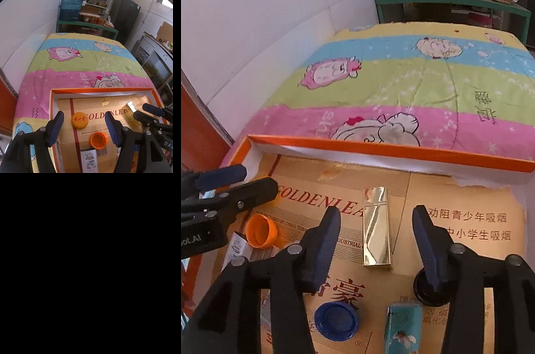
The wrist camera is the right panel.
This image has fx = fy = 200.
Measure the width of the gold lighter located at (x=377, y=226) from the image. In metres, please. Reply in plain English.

The gold lighter located at (x=377, y=226) has a width of 0.018 m.

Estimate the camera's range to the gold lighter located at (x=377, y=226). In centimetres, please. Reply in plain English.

From the viewpoint of this photo, the gold lighter located at (x=377, y=226) is 13.0 cm away.

